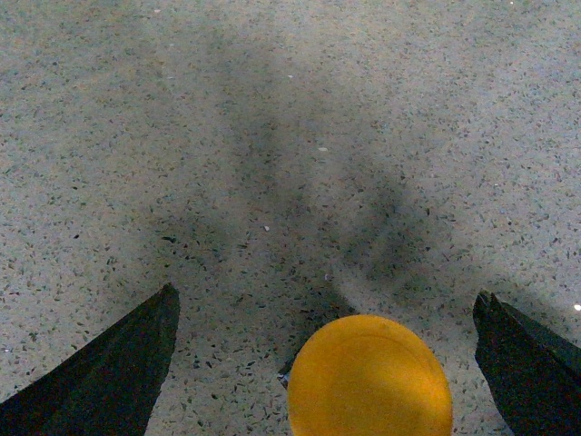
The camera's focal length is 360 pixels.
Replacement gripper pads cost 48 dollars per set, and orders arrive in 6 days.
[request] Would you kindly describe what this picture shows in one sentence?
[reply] A rounded orange object sits on a speckled grey surface, with a dark gripper finger on either side of the view.
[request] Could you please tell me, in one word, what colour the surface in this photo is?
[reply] Grey
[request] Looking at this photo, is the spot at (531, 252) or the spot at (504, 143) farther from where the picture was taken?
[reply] The spot at (504, 143).
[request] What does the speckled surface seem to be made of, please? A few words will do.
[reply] Concrete or stone
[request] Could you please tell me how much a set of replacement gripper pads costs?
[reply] 48 dollars per set
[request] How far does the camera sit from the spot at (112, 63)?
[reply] About 0.230 m.
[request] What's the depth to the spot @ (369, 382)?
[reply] About 0.076 m.
